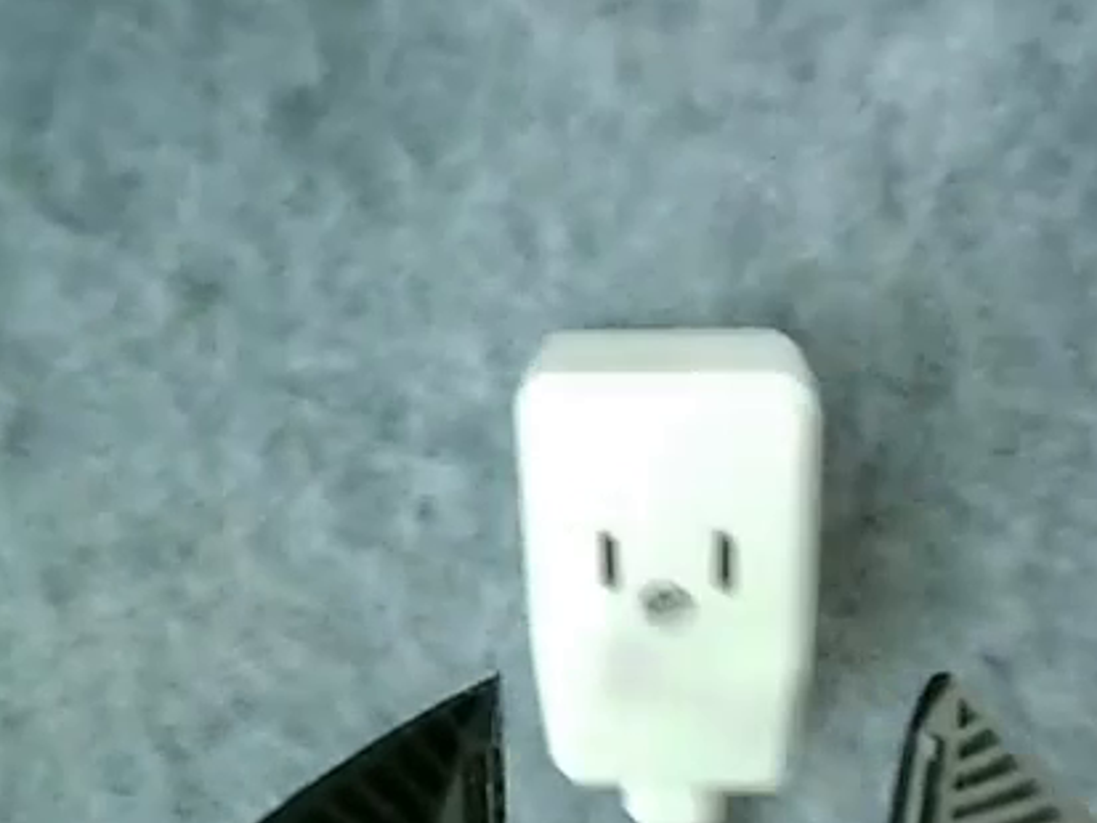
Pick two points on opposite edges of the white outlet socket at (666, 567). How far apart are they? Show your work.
Actual span ≈ 4.9 cm
Endpoints: (666, 333), (666, 781)
Span in the image = 781 - 333 = 448 px
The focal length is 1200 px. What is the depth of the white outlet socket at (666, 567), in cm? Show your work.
Depth = focal length · actual span / span in the image = 1200 · 4.9 / 448 = 13.1 cm
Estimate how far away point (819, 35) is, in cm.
11.9
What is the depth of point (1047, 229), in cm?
12.8
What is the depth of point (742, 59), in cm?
12.0
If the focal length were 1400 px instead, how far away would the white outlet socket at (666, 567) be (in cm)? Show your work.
Depth = focal length · actual span / span in the image = 1400 · 4.9 / 448 = 15.3 cm
